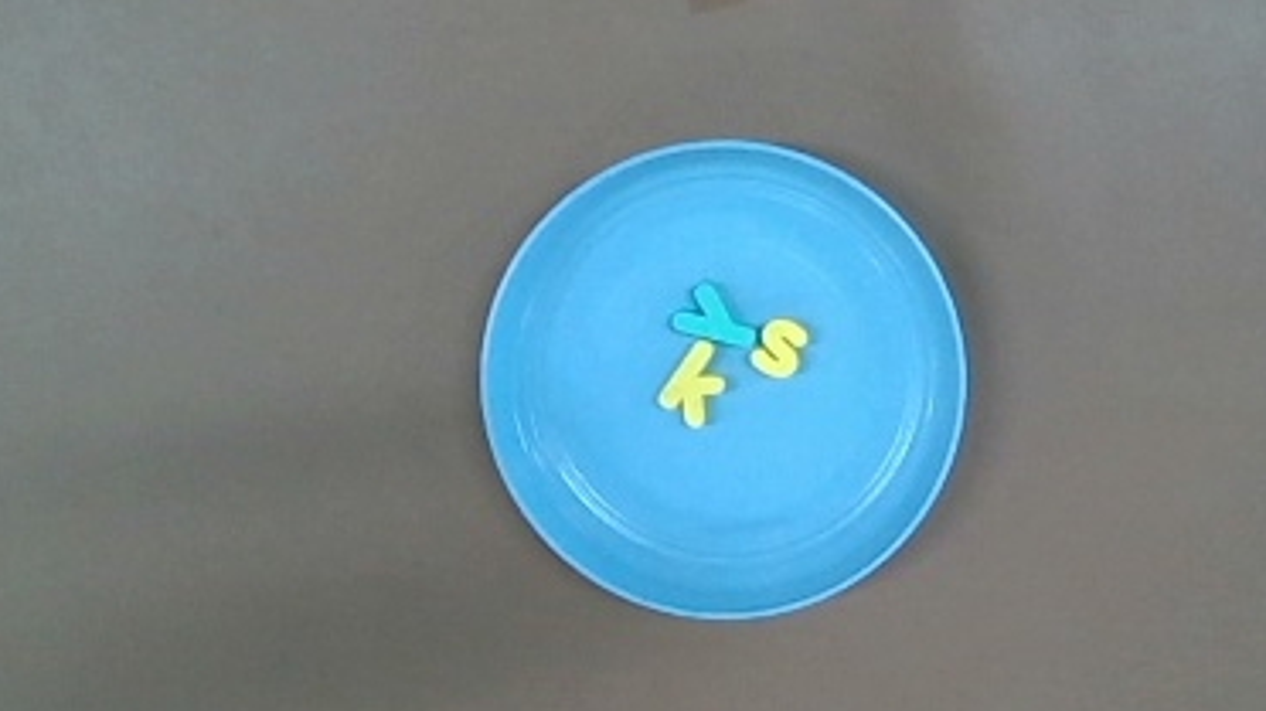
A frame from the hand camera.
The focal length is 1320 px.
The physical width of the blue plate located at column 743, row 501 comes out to 20 centimetres.
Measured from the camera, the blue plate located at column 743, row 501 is 56 centimetres away.
